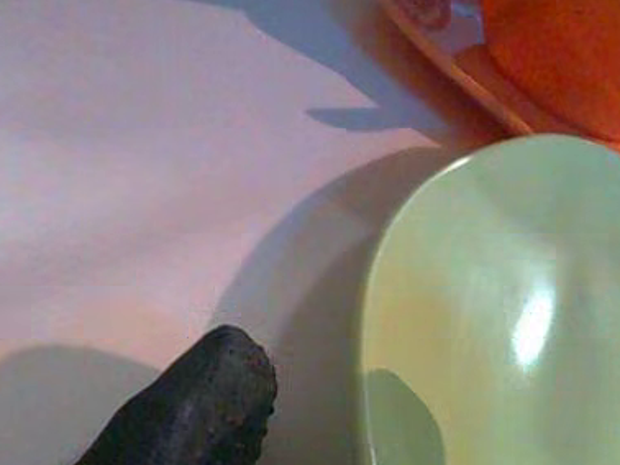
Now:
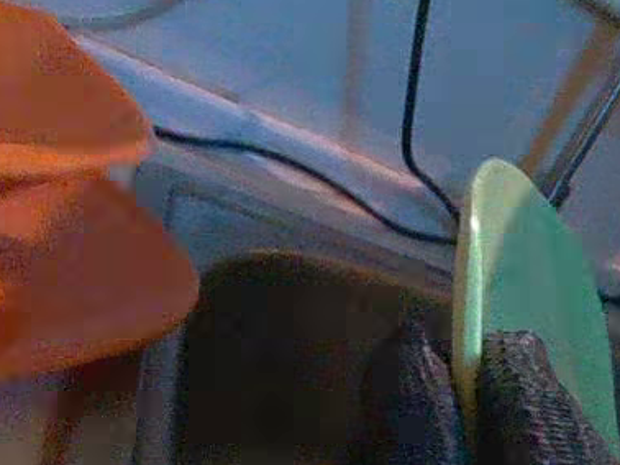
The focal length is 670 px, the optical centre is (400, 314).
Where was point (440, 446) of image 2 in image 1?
on the gripper
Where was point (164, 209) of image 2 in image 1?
out of view
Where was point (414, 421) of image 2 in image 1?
on the gripper
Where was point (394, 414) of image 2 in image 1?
on the gripper
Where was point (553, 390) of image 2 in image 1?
on the gripper
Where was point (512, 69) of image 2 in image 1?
out of view
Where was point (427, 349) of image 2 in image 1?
on the gripper
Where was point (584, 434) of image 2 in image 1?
on the gripper
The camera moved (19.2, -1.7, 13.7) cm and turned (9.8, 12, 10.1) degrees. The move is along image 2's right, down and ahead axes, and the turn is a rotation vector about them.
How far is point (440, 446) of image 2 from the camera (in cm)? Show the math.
Same point in image 1: it moves with the camera, so can't triangulate
Depth ~ 6.8 cm
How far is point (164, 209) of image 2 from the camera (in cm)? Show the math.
Same point in image 1: out of view, so can't triangulate
Depth ~ 35.7 cm
